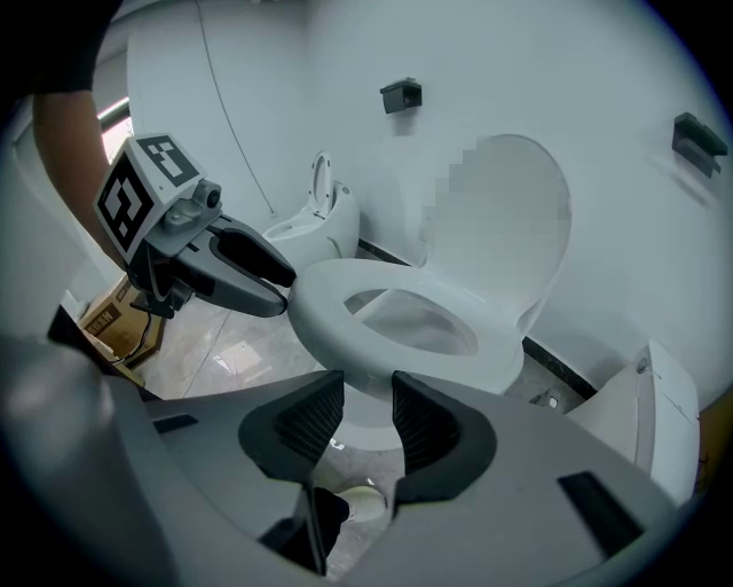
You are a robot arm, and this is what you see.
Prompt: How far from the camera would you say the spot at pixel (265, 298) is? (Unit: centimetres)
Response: About 13.1 cm from the camera.

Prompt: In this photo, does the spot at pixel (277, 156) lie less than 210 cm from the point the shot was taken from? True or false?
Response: true

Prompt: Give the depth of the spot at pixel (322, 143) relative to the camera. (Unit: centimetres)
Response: Estimated at 126.7 cm.

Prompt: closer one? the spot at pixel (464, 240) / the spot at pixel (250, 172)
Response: The spot at pixel (464, 240), by the look of it.

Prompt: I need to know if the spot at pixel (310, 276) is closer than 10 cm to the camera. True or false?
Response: false

